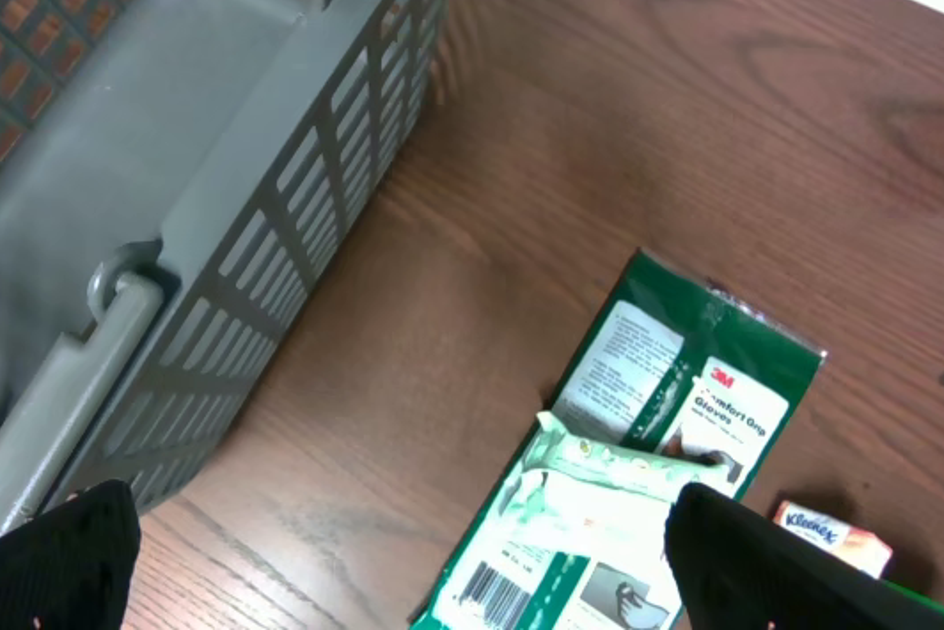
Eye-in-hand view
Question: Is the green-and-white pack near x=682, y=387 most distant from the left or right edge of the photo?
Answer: left

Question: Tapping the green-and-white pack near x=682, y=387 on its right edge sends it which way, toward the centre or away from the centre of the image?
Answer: toward the centre

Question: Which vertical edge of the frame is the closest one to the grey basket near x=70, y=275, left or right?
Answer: left

